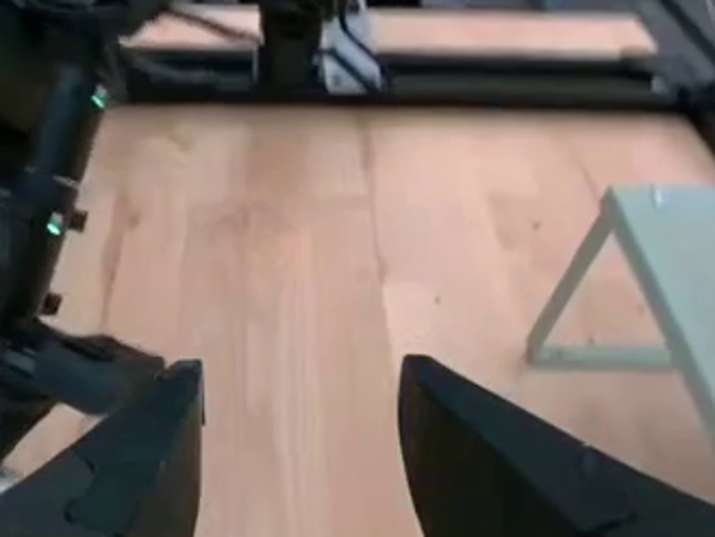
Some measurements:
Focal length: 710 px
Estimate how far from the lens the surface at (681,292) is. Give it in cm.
I'd say 33.9 cm.
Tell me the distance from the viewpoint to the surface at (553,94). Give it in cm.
It's roughly 67.1 cm from the lens.
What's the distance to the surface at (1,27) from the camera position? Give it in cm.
I'd say 23.4 cm.
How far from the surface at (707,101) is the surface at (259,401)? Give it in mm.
Around 495 mm, point to point.
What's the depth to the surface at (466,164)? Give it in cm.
About 61.1 cm from the camera.
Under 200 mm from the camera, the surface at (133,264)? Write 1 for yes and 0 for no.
0
